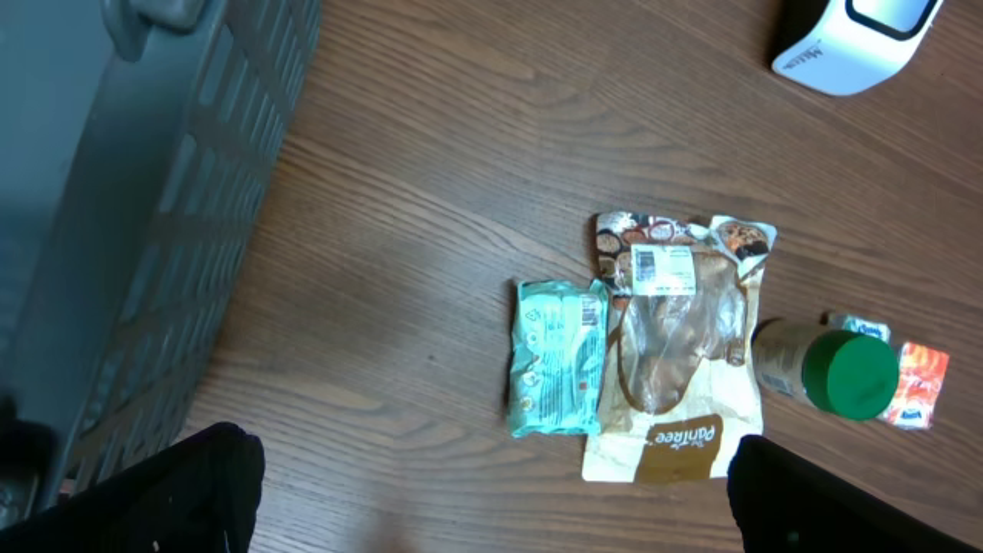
If you had to move the pale green packet by hand to line it up with the gripper, which sideways direction in the image would you move it?
Answer: left
Look at the jar: is the pale green packet to its left or its right in the photo?
Answer: left
